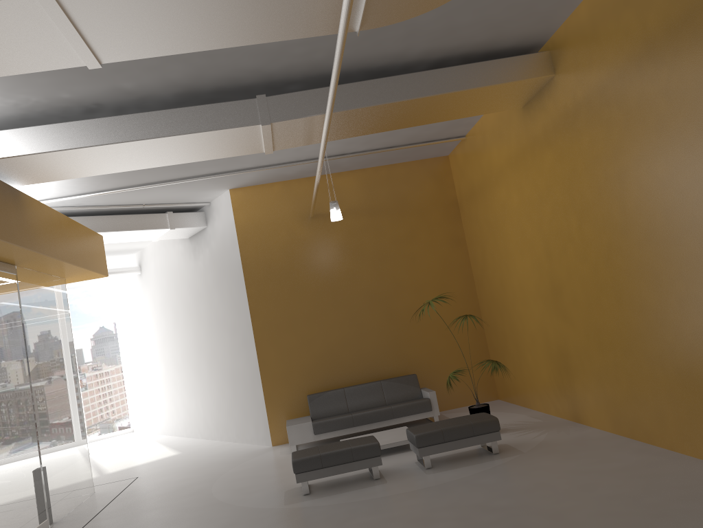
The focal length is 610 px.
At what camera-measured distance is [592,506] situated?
15.9ft

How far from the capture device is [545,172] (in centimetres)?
752

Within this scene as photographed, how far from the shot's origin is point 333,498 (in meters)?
6.42

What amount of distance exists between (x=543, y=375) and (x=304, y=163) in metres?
4.87

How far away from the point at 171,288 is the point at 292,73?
8.13 m

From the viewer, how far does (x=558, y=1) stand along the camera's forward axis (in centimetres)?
599

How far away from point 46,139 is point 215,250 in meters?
5.33

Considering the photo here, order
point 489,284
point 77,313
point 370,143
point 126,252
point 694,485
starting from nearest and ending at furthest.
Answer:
1. point 694,485
2. point 370,143
3. point 489,284
4. point 126,252
5. point 77,313

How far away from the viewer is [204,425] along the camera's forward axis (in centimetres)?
1260

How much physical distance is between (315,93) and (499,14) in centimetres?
203

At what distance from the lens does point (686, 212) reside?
510 cm

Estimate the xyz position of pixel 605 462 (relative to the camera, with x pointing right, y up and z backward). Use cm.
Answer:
(247, -193, -592)

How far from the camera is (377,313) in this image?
35.3 feet

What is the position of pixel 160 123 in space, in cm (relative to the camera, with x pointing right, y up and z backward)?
(-199, 146, -635)

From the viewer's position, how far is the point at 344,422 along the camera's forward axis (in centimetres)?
940

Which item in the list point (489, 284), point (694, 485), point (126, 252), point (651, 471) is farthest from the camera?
point (126, 252)

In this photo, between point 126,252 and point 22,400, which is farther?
point 126,252

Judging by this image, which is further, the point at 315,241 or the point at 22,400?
the point at 315,241

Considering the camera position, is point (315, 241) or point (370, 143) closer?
point (370, 143)

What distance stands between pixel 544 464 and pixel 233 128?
475 centimetres

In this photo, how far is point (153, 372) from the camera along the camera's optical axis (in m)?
14.9

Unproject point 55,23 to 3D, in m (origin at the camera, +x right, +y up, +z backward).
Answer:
(-1.98, 1.61, -4.08)

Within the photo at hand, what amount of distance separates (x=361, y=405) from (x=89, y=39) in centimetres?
719
